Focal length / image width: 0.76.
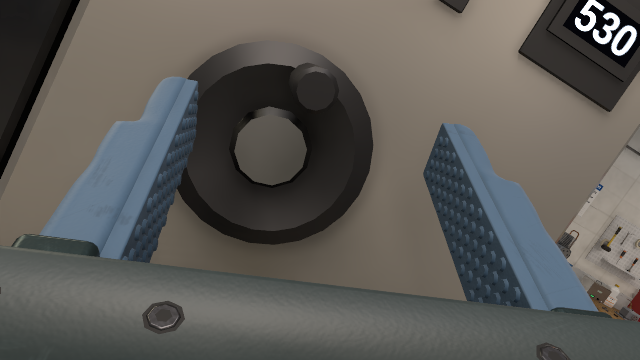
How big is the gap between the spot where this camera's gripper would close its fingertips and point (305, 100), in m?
0.017

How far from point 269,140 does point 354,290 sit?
0.475 feet

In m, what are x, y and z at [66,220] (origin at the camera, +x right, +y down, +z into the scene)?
(-0.044, 0.007, 0.085)

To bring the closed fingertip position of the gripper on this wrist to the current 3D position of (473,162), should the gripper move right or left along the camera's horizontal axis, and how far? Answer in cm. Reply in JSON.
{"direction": "right", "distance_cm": 4.2}

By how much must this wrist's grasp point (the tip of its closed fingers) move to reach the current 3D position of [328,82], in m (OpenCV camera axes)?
(0.003, -0.017, 0.011)

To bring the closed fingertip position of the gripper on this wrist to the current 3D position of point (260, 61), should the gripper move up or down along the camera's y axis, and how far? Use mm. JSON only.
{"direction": "up", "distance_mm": 32}

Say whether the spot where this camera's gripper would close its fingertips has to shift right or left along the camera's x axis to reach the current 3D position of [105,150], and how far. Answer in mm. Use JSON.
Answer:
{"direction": "left", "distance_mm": 45}

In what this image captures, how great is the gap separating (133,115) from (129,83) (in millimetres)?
15

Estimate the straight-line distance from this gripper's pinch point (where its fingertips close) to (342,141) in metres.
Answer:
0.059

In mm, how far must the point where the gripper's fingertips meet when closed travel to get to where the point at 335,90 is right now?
20

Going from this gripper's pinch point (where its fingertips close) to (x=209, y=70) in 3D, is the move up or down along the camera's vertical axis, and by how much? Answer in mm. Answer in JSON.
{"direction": "up", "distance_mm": 29}

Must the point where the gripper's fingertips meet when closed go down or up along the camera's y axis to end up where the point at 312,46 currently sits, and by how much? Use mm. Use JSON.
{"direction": "up", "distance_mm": 48}

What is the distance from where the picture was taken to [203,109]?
0.660 ft

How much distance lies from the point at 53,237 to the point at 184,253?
0.180m

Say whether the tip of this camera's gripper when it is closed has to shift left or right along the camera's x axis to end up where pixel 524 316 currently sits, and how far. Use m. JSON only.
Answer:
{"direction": "right", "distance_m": 0.030}

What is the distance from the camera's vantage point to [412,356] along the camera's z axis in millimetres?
61

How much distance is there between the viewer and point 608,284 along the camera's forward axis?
5.903 meters

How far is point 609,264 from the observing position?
580.6 centimetres

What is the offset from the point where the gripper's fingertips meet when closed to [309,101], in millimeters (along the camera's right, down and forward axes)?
(-3, -11, 12)

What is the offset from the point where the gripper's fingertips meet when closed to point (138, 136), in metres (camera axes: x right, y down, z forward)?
(-0.040, 0.006, -0.042)
